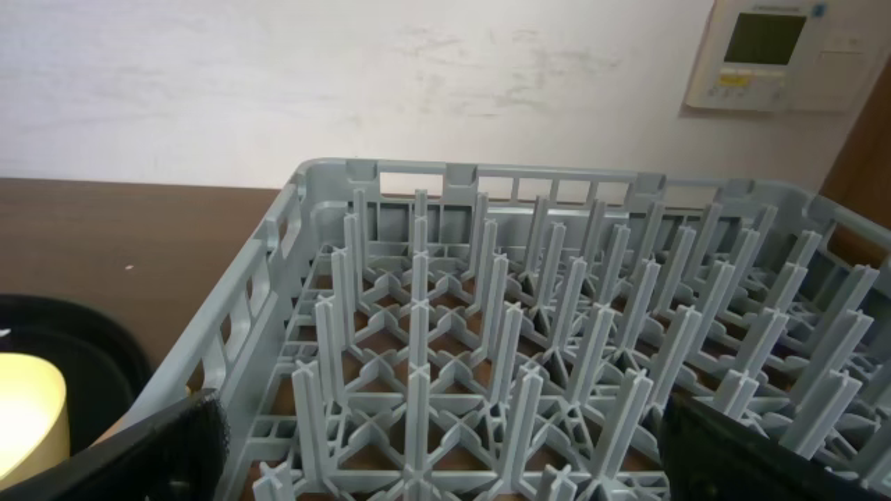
With the gripper as reference, the yellow bowl at pixel x=35, y=450 sits to the left.
In this image, the depth of the yellow bowl at pixel x=35, y=450 is roughly 210 mm.
The vertical component of the yellow bowl at pixel x=35, y=450's offset from the gripper axis, in the wrist image, is 102 mm down.
